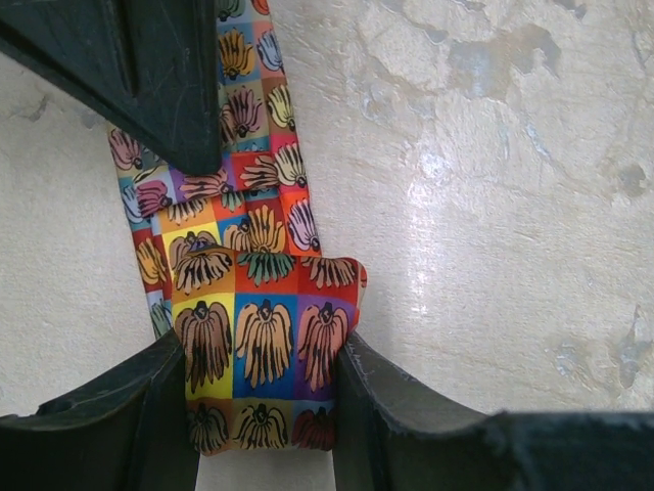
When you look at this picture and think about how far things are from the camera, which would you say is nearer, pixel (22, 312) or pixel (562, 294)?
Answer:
pixel (22, 312)
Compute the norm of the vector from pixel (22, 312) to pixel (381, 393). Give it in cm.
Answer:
13.8 cm
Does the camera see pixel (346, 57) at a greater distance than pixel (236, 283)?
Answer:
yep
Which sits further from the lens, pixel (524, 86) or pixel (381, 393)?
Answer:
pixel (524, 86)
